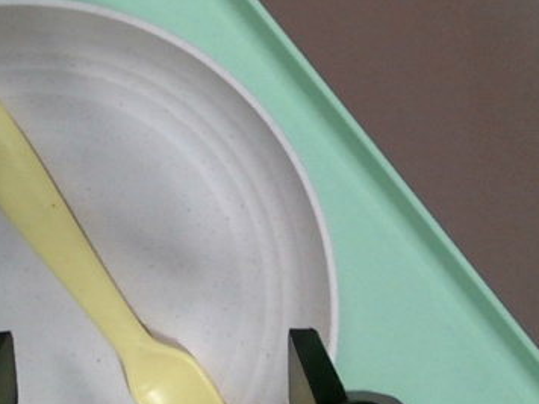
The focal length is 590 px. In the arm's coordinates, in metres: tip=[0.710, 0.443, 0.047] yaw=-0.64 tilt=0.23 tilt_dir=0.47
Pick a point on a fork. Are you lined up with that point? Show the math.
Fork: pixel (173, 389)
Where the gripper would land: (148, 330)
Gap right in the image: about 0.008 m
Gap up in the image: about -0.020 m
Image right, in the arm's axes = (cos(yaw), sin(yaw)) = (cos(-0.64), sin(-0.64)) = (0.802, -0.597)
Image up, in the arm's axes = (-sin(yaw), cos(yaw)) = (0.597, 0.802)
Move = gap right * image right + gap up * image up = 0.008 * (0.802, -0.597) + (-0.020) * (0.597, 0.802) = (-0.006, -0.021) m
Target = tip + move = (0.710, 0.443) + (-0.006, -0.021) = (0.704, 0.422) m
Distance to move = sqrt((-0.006)^2 + (-0.021)^2) = 0.022 m
Lined up (within 0.02 m)? 0.022 >= 0.02, so no
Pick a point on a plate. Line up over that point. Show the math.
Plate: pixel (185, 188)
Where the gripper would land: (148, 330)
Gap right in the image: about 0.013 m
Gap up in the image: about 0.047 m
Image right, in the arm's axes = (cos(yaw), sin(yaw)) = (cos(-0.64), sin(-0.64)) = (0.802, -0.597)
Image up, in the arm's axes = (-sin(yaw), cos(yaw)) = (0.597, 0.802)
Move = gap right * image right + gap up * image up = 0.013 * (0.802, -0.597) + 0.047 * (0.597, 0.802) = (0.038, 0.030) m
Target = tip + move = (0.710, 0.443) + (0.038, 0.030) = (0.748, 0.473) m
Distance to move = sqrt(0.038^2 + 0.030^2) = 0.048 m
Already lined up (within 0.02 m)? 0.048 >= 0.02, so no
